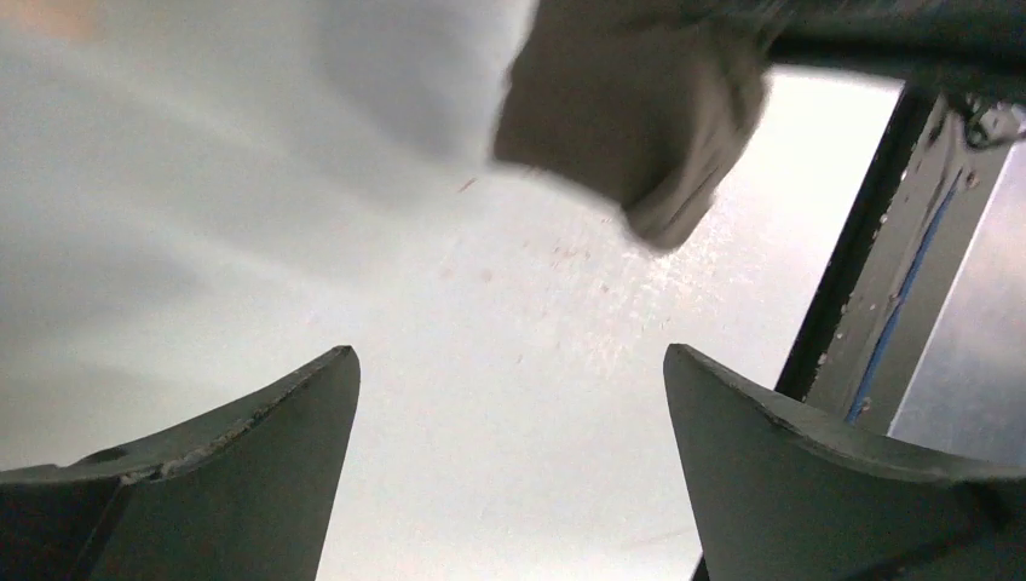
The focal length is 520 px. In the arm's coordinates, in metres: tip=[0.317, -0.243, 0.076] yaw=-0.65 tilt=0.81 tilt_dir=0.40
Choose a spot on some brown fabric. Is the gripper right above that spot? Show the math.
Brown fabric: at (632, 108)
Going straight down, the gripper lands at: (434, 310)
Offset right in the image: about 0.032 m
Offset up in the image: about 0.069 m
Image right, in the arm's axes = (cos(yaw), sin(yaw)) = (cos(-0.65), sin(-0.65)) = (0.796, -0.605)
Image up, in the arm's axes = (-sin(yaw), cos(yaw)) = (0.605, 0.796)
Move = offset right * image right + offset up * image up = 0.032 * (0.796, -0.605) + 0.069 * (0.605, 0.796) = (0.067, 0.036) m
New position = tip + move = (0.317, -0.243) + (0.067, 0.036) = (0.384, -0.207) m
Length of the move = sqrt(0.067^2 + 0.036^2) = 0.076 m
Lined up (within 0.02 m)? 0.076 >= 0.02, so no
